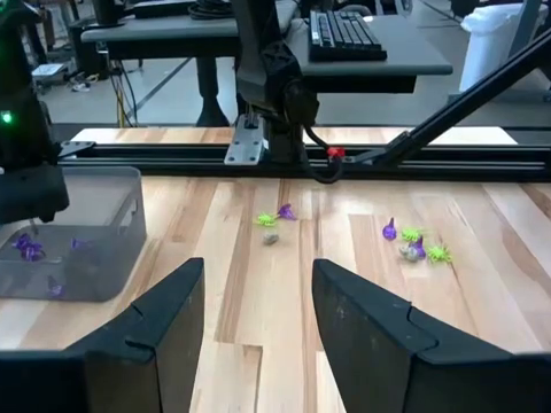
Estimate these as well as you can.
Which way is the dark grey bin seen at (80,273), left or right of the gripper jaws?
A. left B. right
A
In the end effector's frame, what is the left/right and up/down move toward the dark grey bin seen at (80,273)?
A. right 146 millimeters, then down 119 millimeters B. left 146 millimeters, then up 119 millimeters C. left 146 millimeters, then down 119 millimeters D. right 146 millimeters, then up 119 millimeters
C
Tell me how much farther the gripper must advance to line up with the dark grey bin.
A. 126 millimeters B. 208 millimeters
B
